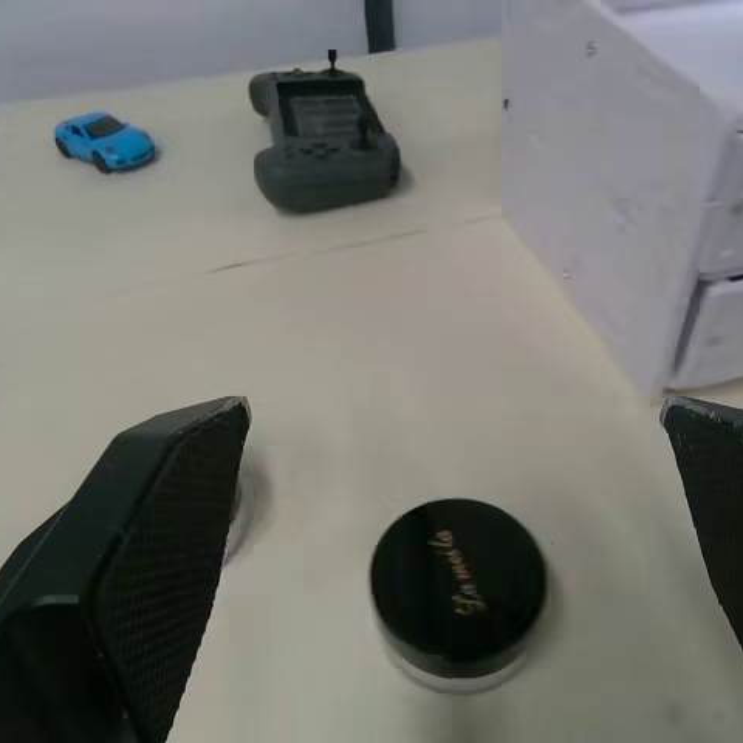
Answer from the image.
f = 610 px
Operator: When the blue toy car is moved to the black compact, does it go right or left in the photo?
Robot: right
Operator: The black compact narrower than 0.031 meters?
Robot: no
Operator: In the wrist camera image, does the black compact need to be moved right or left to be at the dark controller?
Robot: left
